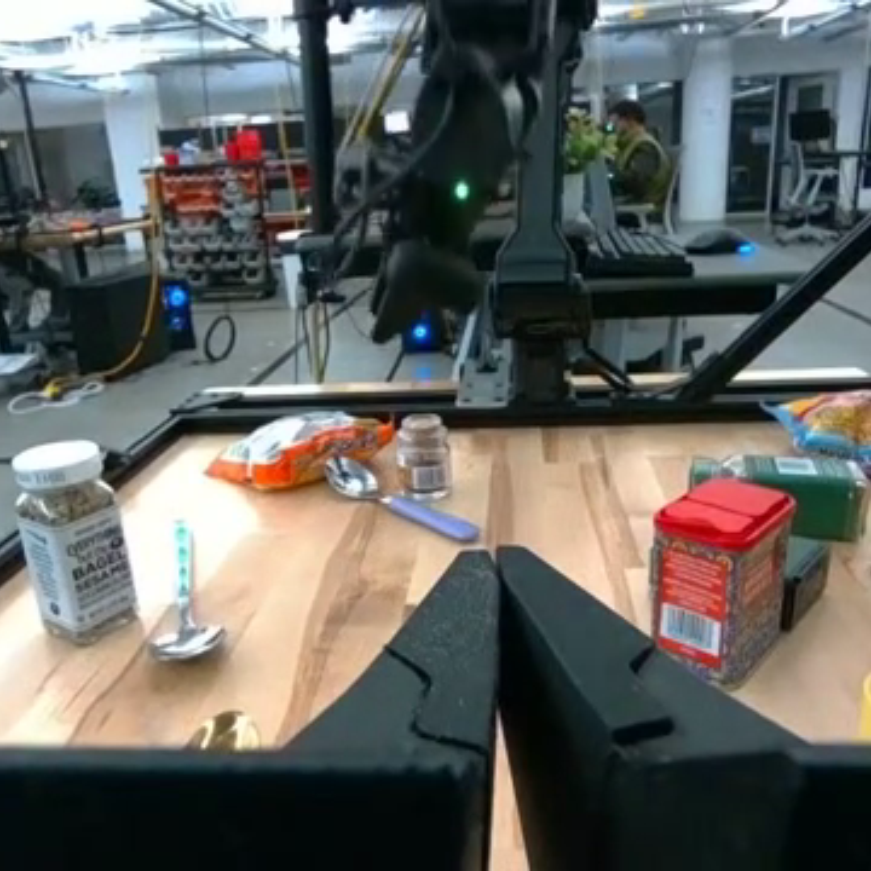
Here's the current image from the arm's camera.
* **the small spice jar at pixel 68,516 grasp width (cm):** 5
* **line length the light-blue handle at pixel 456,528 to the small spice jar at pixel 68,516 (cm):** 25
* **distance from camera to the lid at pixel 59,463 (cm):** 42
